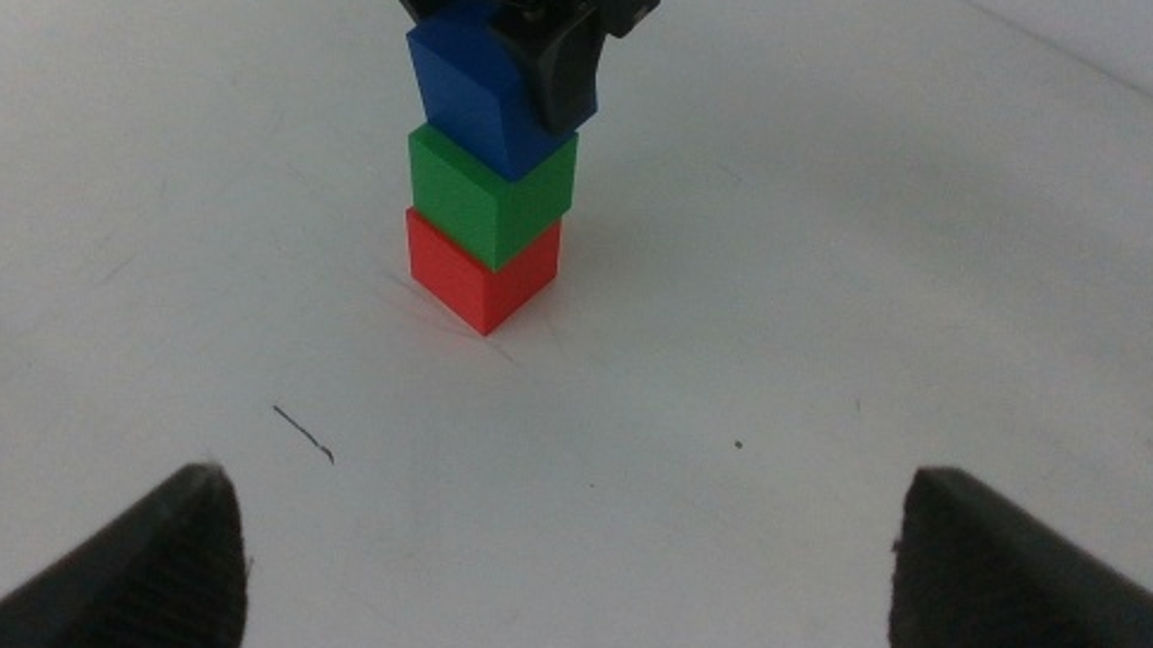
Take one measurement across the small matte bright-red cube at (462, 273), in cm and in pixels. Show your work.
Real size ~ 6.4 cm
Edges: (412, 269), (548, 280)
Size in pixels = sqrt((548 - 412)**2 + (280 - 269)**2) = 136 px
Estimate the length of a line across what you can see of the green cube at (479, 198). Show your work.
Real size ~ 6.7 cm
Edges: (415, 194), (571, 205)
Size in pixels = sqrt((571 - 415)**2 + (205 - 194)**2) = 156 px
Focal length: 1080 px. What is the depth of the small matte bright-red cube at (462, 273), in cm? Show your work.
Distance from the camera = focal length * real size / size in pixels = 1080 * 6.4 / 136 = 50.8 cm
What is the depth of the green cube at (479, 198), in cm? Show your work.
Distance from the camera = focal length * real size / size in pixels = 1080 * 6.7 / 156 = 46.4 cm
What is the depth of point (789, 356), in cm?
50.7
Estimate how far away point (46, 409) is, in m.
0.478
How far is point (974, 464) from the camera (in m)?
0.479
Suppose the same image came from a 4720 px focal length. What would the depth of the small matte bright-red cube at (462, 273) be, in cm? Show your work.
Distance from the camera = focal length * real size / size in pixels = 4720 * 6.4 / 136 = 222.1 cm
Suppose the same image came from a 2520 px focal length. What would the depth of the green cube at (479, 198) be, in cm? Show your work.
Distance from the camera = focal length * real size / size in pixels = 2520 * 6.7 / 156 = 108.2 cm
